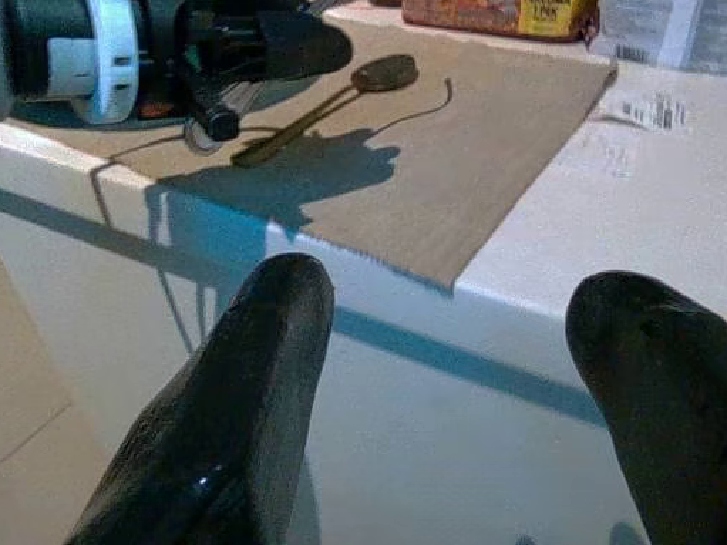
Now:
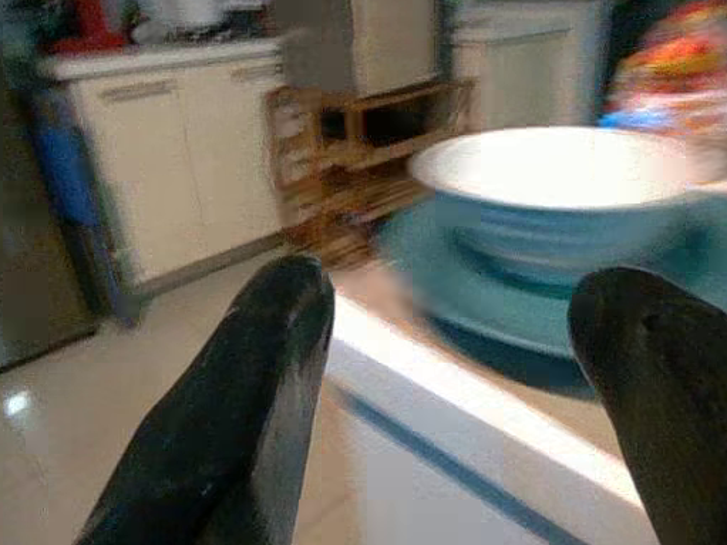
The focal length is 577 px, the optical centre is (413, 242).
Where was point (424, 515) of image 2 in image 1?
[37, 232]
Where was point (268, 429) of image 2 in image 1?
on the gripper
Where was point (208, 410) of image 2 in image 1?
on the gripper
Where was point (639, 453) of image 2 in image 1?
on the gripper
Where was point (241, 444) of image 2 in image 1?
on the gripper
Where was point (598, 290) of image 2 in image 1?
on the gripper
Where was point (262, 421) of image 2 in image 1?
on the gripper
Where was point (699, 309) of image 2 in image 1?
on the gripper
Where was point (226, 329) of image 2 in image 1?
on the gripper
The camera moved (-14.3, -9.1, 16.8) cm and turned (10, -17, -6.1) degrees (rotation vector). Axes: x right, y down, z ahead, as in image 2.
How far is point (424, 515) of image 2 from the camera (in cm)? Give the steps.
Same point in image 1: (37, 232)
Lens distortion: small
Without the rotation = (37, 232) rotated by (-10, 17, 6.1) degrees = (243, 302)
Shift in y = 302 - 515 = -213 px
Pixels from centre = 302 - 242 = 60 px
Depth = (focal length · move down - pixels from centre · move ahead) / shift = (577 · (-9.1) - 60 · 16.8) / (-213) = (-5250.7 - 1008) / (-213) = -6258.7 / (-213) = 29.4 cm
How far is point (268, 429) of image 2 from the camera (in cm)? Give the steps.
Same point in image 1: it moves with the camera, so can't triangulate
Depth ≈ 6.3 cm
